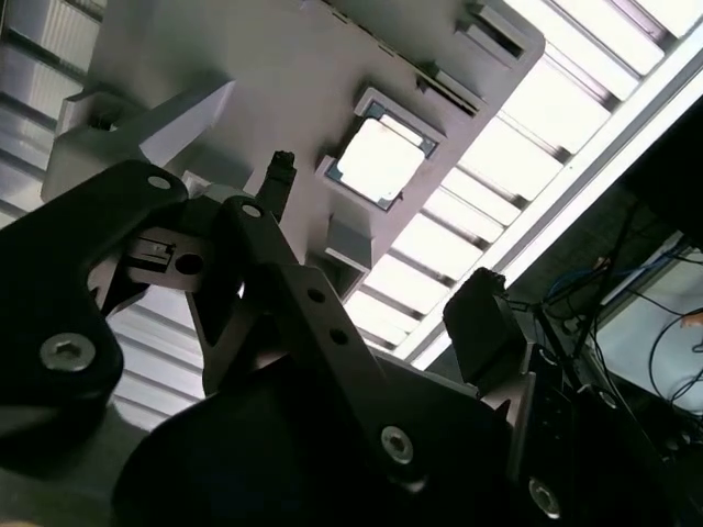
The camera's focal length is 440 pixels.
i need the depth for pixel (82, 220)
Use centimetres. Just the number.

8.0

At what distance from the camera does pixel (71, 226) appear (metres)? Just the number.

0.078

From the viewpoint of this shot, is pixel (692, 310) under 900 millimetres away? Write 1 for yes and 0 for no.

0

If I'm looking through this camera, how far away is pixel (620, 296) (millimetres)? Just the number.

1219

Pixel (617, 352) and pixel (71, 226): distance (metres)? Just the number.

1.548

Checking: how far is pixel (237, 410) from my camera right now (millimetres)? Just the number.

66

